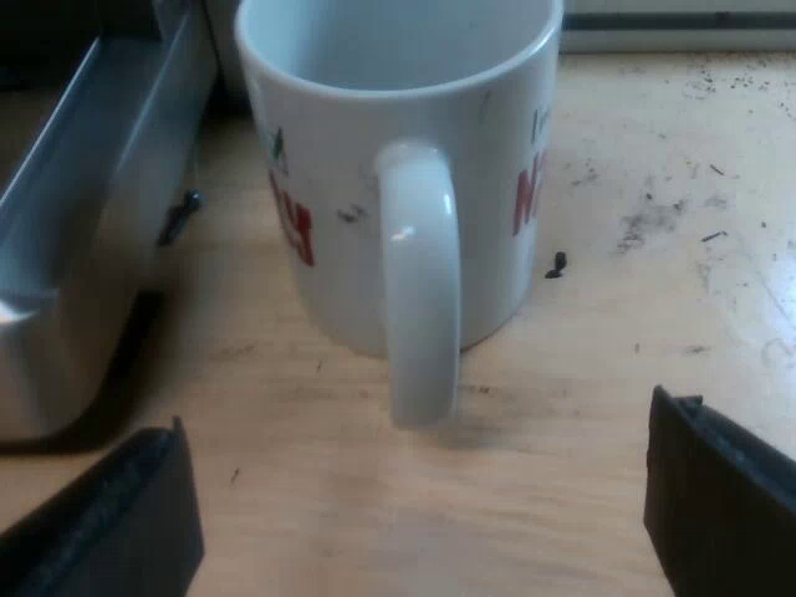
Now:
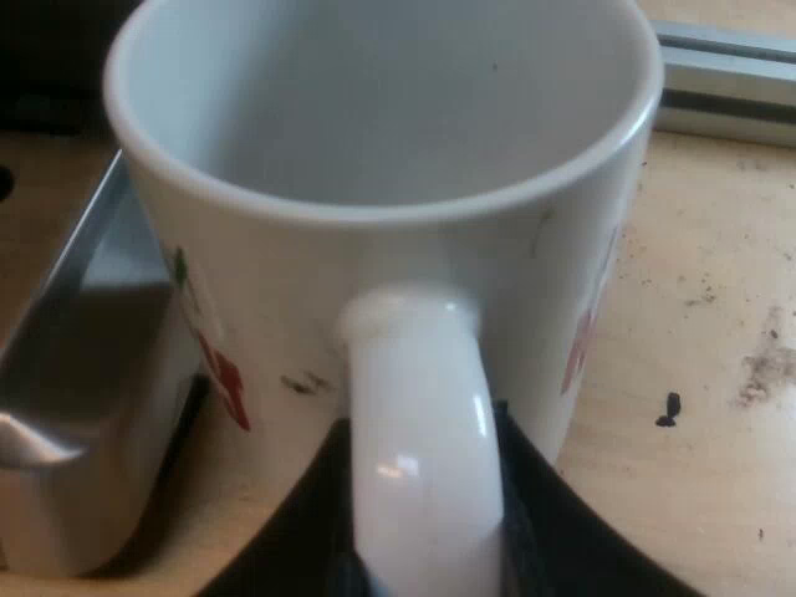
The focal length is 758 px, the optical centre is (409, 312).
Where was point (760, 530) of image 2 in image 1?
[636, 345]
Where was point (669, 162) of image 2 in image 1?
[557, 77]
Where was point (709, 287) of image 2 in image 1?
[592, 169]
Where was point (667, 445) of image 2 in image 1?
[554, 291]
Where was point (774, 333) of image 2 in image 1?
[649, 196]
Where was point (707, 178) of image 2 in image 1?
[590, 85]
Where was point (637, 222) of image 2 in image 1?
hidden
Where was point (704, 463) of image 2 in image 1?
[587, 300]
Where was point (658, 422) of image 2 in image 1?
[547, 275]
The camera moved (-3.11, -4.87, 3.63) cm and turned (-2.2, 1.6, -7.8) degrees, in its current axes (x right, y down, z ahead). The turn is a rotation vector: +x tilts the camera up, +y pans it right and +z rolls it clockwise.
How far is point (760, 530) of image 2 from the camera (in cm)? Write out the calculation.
Match in image 1: (636, 345)
Lens distortion: small
Corrected for the turn = (636, 345) rotated by (2.2, -1.6, 7.8) degrees = (608, 345)
Parallax in y = 345 - 530 = -185 px
Pixels from centre = 345 - 312 = 33 px
Depth = (focal length × move down - pixels from centre × move ahead) / parallax = (758 × (-4.87) - 33 × 3.63) / (-185) = (-3691.46 - 119.79) / (-185) = -3811.25 / (-185) = 20.6 cm
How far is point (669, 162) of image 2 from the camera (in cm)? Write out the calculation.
Match in image 1: (557, 77)
Lens distortion: small
Corrected for the turn = (557, 77) rotated by (2.2, -1.6, 7.8) degrees = (570, 67)
Parallax in x = 570 - 669 = -99 px
Pixels from centre = 570 - 409 = 161 px
Depth = (focal length × move right - pixels from centre × move ahead) / parallax = (758 × (-3.11) - 161 × 3.63) / (-99) = (-2357.38 - 584.43) / (-99) = -2941.81 / (-99) = 29.7 cm
